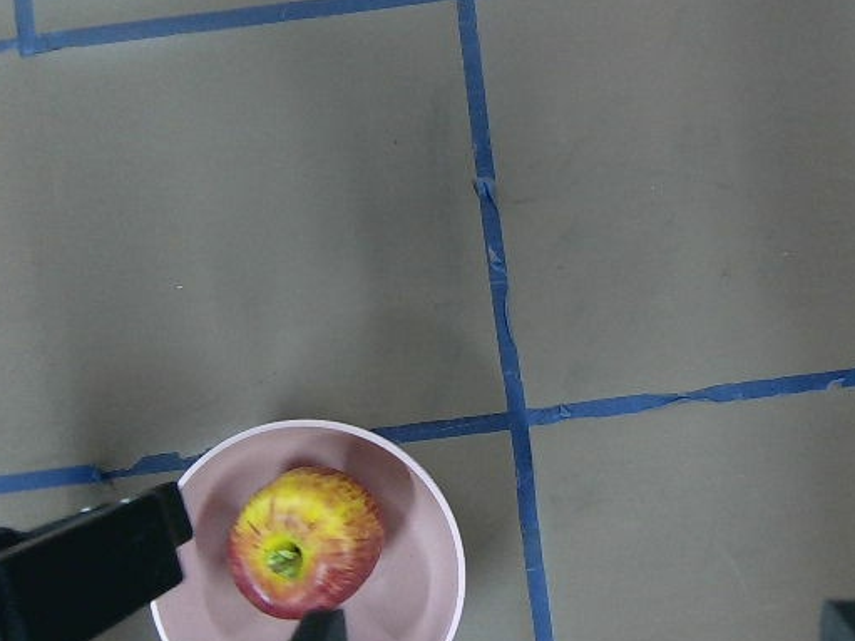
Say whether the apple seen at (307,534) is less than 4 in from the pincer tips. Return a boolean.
false
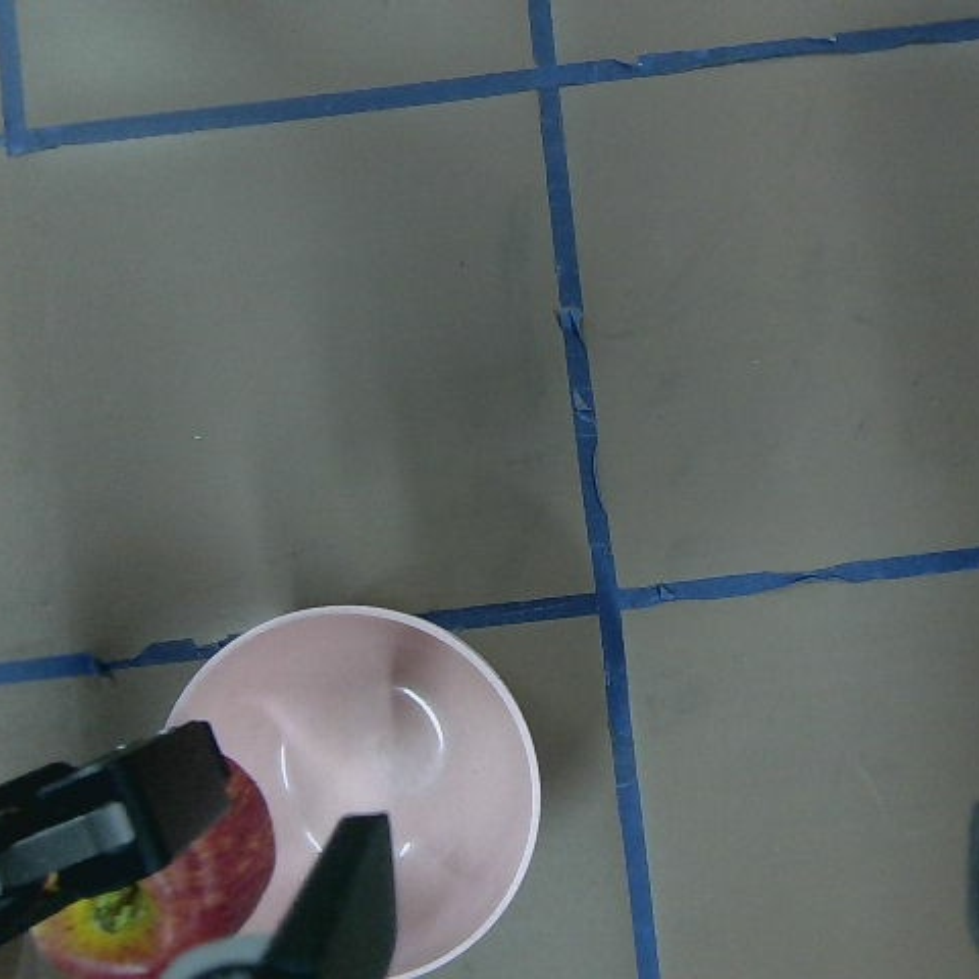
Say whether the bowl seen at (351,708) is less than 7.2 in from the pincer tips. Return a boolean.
false
